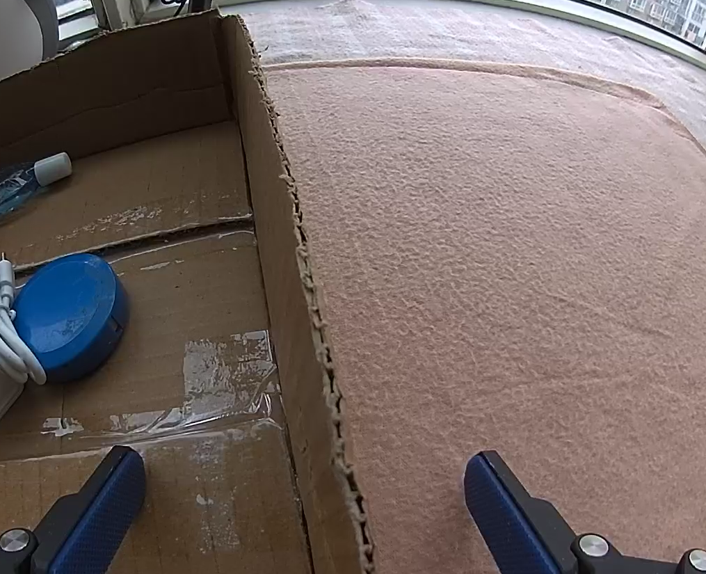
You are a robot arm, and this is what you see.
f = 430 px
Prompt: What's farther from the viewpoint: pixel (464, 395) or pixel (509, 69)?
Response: My answer is pixel (509, 69).

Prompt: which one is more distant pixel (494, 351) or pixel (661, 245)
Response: Pixel (661, 245), I'd say.

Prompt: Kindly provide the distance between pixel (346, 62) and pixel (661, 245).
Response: About 22.1 centimetres, straight-line.

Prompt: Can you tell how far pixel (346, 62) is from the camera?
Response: 26.5 centimetres, roughly.

